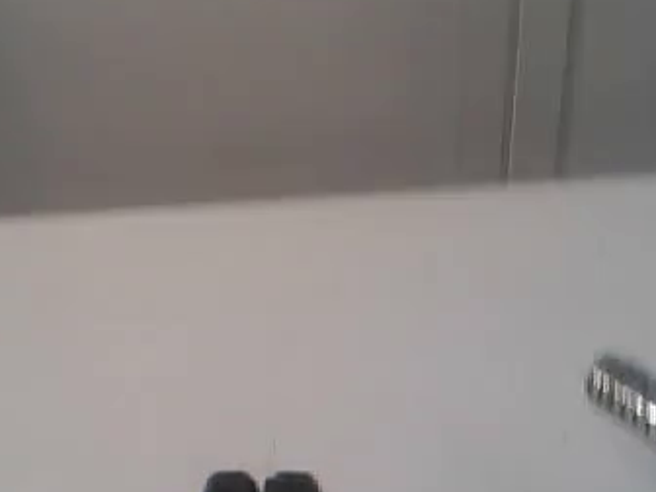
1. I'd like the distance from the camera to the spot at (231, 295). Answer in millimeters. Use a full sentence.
The spot at (231, 295) lies at roughly 598 mm from the camera.
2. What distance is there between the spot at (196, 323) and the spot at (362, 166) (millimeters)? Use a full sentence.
From the spot at (196, 323) to the spot at (362, 166) it is 554 mm.
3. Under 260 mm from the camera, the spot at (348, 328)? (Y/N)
N
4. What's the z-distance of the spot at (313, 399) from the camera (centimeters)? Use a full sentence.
From the lens, the spot at (313, 399) is about 48.4 cm away.
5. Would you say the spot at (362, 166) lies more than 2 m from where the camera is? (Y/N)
N
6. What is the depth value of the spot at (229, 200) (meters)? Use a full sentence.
The spot at (229, 200) has a depth from the camera of 1.083 m.
